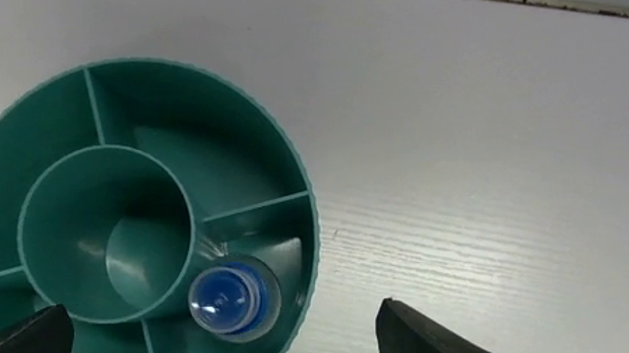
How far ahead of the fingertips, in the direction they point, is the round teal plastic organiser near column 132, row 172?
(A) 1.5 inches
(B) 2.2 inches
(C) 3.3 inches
(C) 3.3 inches
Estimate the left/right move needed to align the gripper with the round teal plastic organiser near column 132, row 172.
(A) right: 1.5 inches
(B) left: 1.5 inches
(B) left: 1.5 inches
